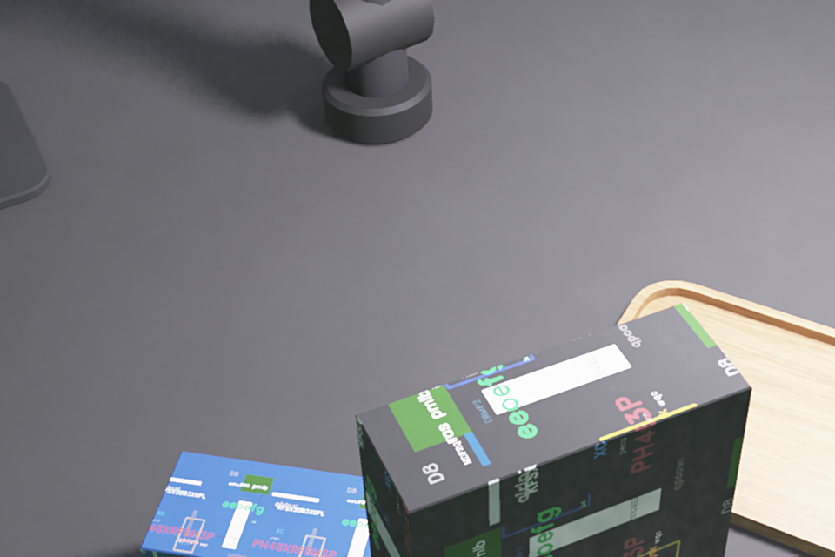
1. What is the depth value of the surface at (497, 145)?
about 45.5 inches
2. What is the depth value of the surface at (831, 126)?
about 45.5 inches
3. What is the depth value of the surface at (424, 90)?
about 45.6 inches
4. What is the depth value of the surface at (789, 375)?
about 37.8 inches
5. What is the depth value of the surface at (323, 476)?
about 32.4 inches
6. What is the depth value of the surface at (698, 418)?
about 26.1 inches
